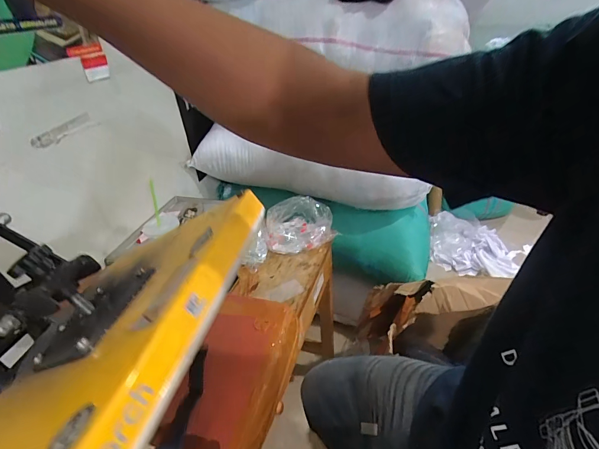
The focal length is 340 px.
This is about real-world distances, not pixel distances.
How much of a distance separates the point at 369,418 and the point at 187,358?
40.6 cm

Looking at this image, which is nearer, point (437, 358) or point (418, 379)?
point (418, 379)

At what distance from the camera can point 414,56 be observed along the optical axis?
872 millimetres

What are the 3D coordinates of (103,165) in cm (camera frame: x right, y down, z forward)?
(-52.9, -16.1, 90.9)

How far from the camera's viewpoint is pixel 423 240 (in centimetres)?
126.9

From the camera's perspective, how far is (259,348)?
0.544m

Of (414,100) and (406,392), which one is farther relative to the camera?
(406,392)

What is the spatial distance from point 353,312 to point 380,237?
39.1cm

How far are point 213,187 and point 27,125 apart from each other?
67.8cm

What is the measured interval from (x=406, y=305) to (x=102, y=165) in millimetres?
964

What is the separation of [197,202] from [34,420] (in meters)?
0.870

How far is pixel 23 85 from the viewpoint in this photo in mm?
721

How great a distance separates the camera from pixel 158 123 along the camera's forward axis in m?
1.048

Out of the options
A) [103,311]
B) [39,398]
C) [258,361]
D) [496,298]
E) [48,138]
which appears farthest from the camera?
[496,298]

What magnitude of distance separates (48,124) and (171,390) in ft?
2.645

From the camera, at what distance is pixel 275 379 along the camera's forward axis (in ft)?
1.677

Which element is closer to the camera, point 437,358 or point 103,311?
point 103,311

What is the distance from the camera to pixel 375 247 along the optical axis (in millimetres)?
1267

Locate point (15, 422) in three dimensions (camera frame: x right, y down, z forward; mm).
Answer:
(-276, 193, 327)

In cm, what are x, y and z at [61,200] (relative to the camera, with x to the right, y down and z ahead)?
(-61.6, -6.2, 86.8)

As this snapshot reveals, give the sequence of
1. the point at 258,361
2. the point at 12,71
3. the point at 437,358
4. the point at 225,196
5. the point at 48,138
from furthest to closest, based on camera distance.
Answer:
the point at 225,196 → the point at 437,358 → the point at 48,138 → the point at 12,71 → the point at 258,361

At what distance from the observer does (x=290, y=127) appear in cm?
31.8

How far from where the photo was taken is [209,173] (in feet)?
4.296
